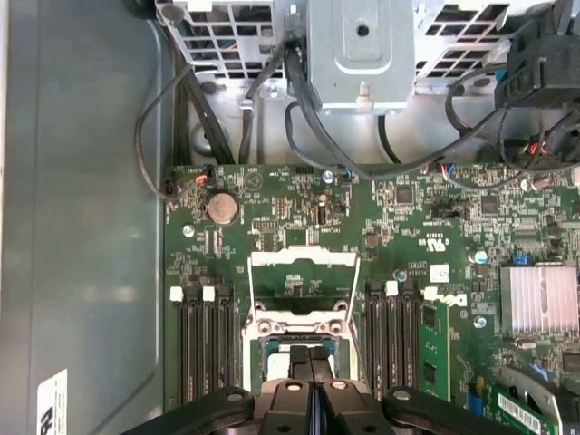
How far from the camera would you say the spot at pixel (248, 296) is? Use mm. ~240 millimetres.
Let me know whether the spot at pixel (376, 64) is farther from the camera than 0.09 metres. Yep.
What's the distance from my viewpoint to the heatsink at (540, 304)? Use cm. ~22.9 centimetres.
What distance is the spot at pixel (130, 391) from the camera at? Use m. ~0.192 metres.
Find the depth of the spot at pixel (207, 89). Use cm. ~26.1 centimetres.
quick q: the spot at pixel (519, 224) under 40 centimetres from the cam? Yep.
